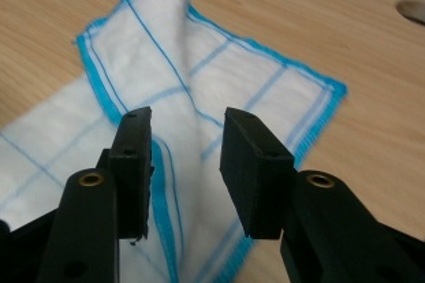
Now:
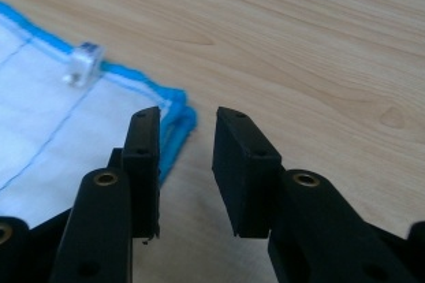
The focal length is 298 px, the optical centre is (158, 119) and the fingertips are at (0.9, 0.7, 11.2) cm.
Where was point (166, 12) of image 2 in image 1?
[308, 23]
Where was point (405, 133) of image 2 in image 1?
out of view
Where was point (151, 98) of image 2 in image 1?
[317, 83]
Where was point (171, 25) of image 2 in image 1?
[314, 32]
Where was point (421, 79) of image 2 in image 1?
out of view
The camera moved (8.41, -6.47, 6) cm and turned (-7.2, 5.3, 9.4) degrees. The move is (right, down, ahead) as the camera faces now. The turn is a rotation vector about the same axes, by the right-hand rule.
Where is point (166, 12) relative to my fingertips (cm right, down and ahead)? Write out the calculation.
In image 1: (308, 23)
Lens distortion: small
With the camera's turn undone = (308, 23) rotated by (7.2, -5.3, -9.4) degrees = (261, -37)
Disparity in x = 261 - 166 = 95 px
Pixels from centre = 261 - 158 = 103 px
Depth = (focal length * move right - pixels from centre * move ahead) / disparity = (298 * 8.41 - 103 * 6) / 95 = (2506.18 - 618) / 95 = 1888.18 / 95 = 19.9 cm
Right of the camera = (x - centre x) * depth / focal length = (166 - 158) * 19.9 / 298 = 0.5 cm
Down from the camera = (y - centre y) * depth / focal length = (12 - 119) * 19.9 / 298 = -7.1 cm
From the fingertips = (right, down, depth) - fingertips = (0.5, -7.1, 19.9) - (0.9, 0.7, 11.2) = (-0.4, -7.8, 8.7) cm
If I closed now, would that point be between the fingertips? no
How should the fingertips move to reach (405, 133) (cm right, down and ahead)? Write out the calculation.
In image 1: out of view, so can't triangulate
Estimated depth: about 15.3 cm
Right of the camera = (x - centre x) * depth / focal length = (405 - 158) * 15.3 / 298 = 12.7 cm
Down from the camera = (y - centre y) * depth / focal length = (133 - 119) * 15.3 / 298 = 0.7 cm
From the fingertips = (right, down, depth) - fingertips = (12.7, 0.7, 15.3) - (0.9, 0.7, 11.2) = (11.8, 0.0, 4.1) cm
If I closed now, would that point be between the fingertips? no
